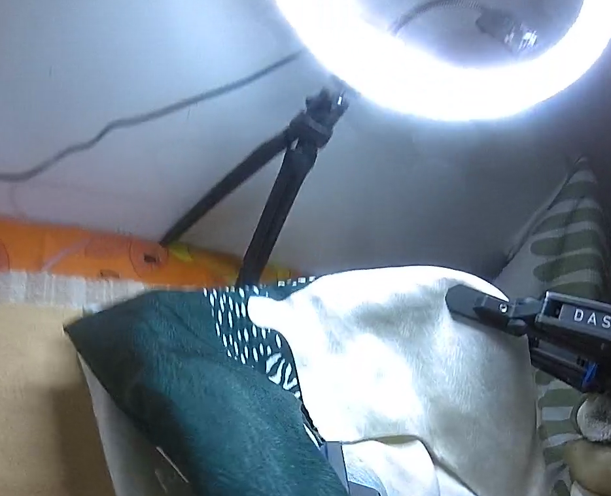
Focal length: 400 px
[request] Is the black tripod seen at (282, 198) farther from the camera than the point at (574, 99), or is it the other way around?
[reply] The point at (574, 99)
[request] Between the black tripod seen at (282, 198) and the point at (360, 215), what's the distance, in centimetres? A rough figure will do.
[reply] 17 cm
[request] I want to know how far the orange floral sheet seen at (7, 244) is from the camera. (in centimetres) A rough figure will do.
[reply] 24 cm
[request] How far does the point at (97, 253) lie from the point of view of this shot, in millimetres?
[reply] 292 mm
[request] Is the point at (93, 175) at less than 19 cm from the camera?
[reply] No
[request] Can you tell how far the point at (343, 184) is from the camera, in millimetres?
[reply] 403 mm
